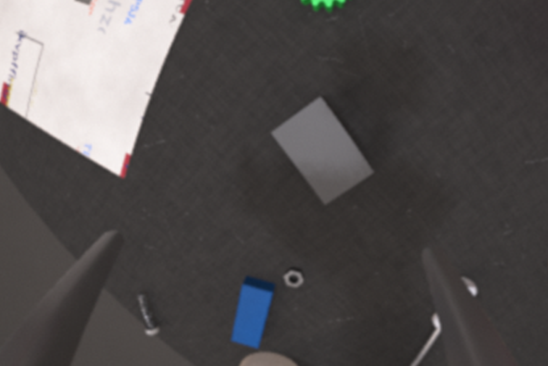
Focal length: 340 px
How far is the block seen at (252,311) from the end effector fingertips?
The distance separating the block seen at (252,311) from the fingertips is 0.173 m.

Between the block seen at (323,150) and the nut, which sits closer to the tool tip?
Of the nut and the block seen at (323,150), the fingertips are closer to the block.

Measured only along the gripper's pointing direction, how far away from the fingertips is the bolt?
In the pointing direction, the distance still to close between the jaws and the bolt is 0.087 m.

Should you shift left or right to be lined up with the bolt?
For alignment with the bolt, the direction of travel is left.

